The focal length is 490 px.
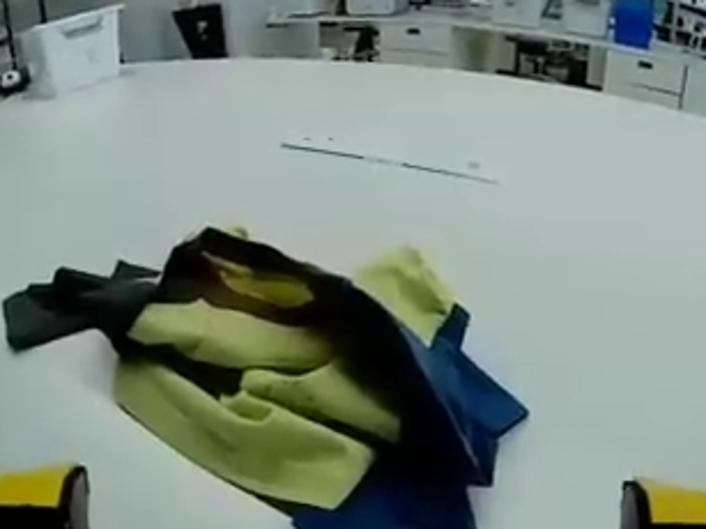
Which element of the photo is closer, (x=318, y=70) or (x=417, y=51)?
(x=318, y=70)

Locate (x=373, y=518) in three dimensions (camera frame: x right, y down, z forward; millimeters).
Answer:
(10, 119, 206)

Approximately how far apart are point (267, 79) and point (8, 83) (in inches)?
44.67

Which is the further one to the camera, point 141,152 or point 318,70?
point 318,70

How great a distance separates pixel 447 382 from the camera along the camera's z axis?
219 mm

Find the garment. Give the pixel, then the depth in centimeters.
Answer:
[272, 431], 22.1 centimeters

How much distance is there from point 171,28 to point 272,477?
3.263 meters

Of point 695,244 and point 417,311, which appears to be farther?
point 695,244

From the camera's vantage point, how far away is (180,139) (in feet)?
2.279

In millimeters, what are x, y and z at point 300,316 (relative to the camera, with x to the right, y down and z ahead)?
(-31, 31, 283)

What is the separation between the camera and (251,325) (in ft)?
0.898

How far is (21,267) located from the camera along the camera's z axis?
39.8 centimetres

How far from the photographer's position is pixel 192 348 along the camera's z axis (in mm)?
265

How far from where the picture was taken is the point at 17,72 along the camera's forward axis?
1.385m

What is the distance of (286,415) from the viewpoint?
0.224m

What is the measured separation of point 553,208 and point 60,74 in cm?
132.1

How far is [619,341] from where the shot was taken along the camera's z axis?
0.301 m

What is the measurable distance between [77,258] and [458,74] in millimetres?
893
